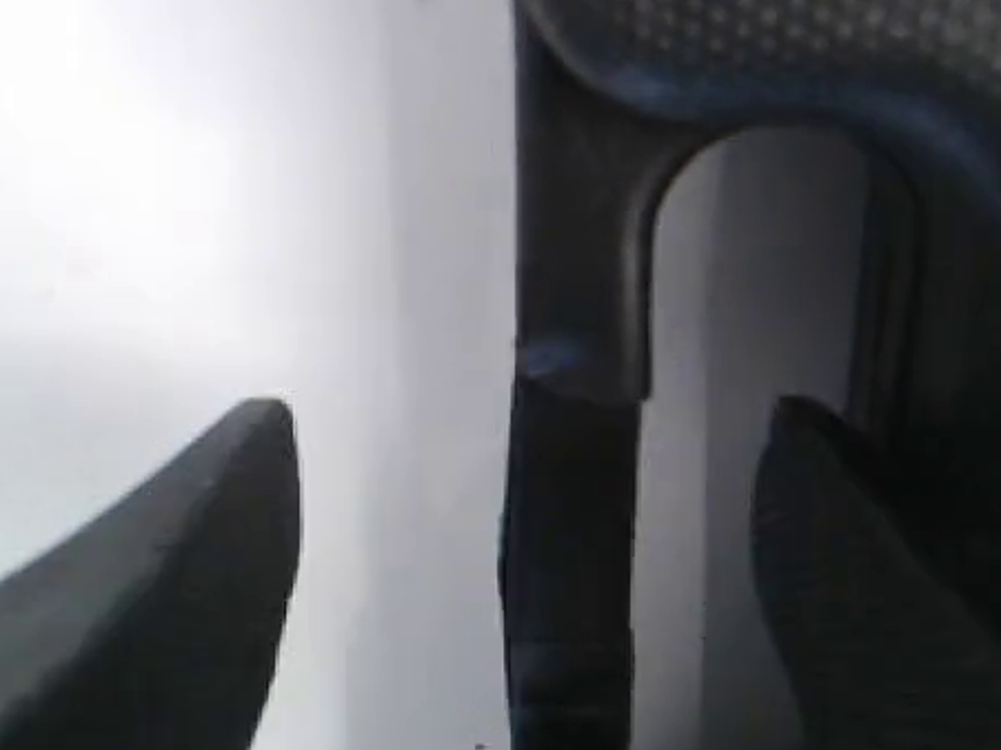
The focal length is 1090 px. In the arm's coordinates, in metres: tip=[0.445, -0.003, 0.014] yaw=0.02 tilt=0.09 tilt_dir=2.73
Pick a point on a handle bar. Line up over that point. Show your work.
Handle bar: at (573, 307)
Going straight down, the gripper lands at: (539, 523)
Gap right in the picture: about 0.004 m
Gap up in the picture: about 0.027 m
Picture right, in the arm's axes = (cos(yaw), sin(yaw)) = (cos(0.02), sin(0.02)) = (1.000, 0.020)
Picture up, in the arm's axes = (-sin(yaw), cos(yaw)) = (-0.020, 1.000)
Move = gap right * picture right + gap up * picture up = 0.004 * (1.000, 0.020) + 0.027 * (-0.020, 1.000) = (0.003, 0.027) m
New position = tip + move = (0.445, -0.003) + (0.003, 0.027) = (0.448, 0.024) m
Distance to move = sqrt(0.003^2 + 0.027^2) = 0.027 m
Lined up before moving (within 0.02 m)? 0.027 >= 0.02, so no
